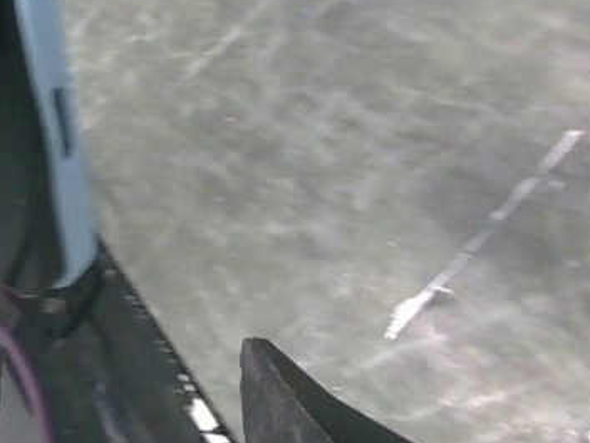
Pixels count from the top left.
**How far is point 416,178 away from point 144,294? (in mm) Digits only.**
179

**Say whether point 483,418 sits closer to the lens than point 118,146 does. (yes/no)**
Yes

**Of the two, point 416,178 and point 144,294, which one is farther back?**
point 144,294

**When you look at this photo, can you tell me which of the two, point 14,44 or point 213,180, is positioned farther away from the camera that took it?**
point 213,180

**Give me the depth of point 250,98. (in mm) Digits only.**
403

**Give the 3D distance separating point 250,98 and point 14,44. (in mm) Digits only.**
257

